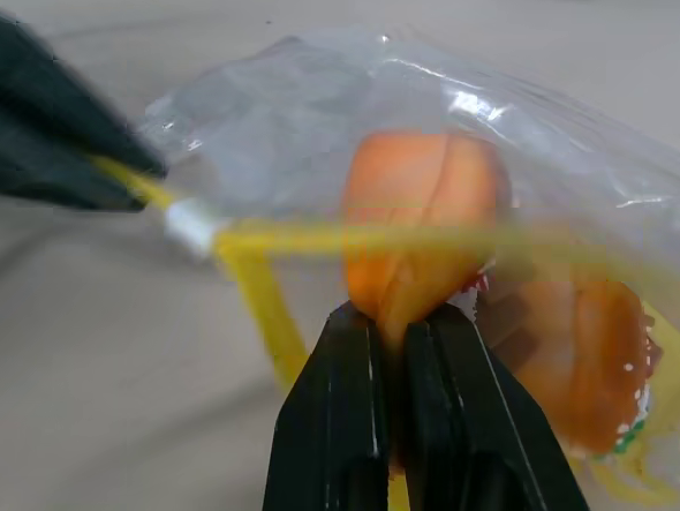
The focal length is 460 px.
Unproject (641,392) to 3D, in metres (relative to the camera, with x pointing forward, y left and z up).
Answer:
(0.101, -0.068, -0.031)

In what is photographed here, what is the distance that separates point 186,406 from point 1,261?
9.7cm

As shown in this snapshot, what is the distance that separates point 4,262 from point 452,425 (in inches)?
6.84

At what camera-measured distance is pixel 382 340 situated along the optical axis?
0.241 ft

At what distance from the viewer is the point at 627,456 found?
11.3 centimetres

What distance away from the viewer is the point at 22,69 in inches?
3.82

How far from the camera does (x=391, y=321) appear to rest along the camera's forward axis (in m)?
0.07

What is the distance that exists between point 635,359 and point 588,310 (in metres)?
0.02

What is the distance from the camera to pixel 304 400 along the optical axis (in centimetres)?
6.2

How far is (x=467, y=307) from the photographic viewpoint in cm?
8.5

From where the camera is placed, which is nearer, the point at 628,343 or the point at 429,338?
the point at 429,338

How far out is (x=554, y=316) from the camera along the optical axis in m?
0.10

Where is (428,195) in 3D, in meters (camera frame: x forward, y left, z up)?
(0.081, -0.016, 0.011)

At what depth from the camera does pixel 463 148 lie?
0.09 m

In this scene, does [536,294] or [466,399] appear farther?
[536,294]

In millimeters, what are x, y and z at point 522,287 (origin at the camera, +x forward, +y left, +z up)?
(103, -42, -7)

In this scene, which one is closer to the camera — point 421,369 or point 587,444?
point 421,369

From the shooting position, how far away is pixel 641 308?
0.11 m

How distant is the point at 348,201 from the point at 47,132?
0.243 feet

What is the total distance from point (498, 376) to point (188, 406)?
95mm

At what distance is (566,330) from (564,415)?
1.9 cm
